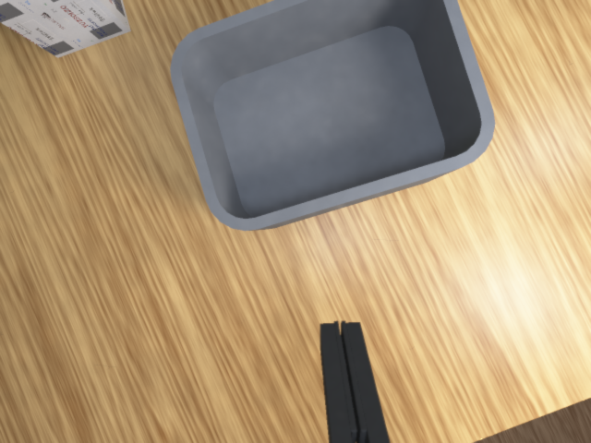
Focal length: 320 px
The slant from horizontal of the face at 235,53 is 90 degrees.
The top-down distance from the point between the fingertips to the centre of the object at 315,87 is 0.12 m.
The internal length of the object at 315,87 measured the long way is 0.18 m.
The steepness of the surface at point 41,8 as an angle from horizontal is 90 degrees.
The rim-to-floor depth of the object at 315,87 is 0.06 m.
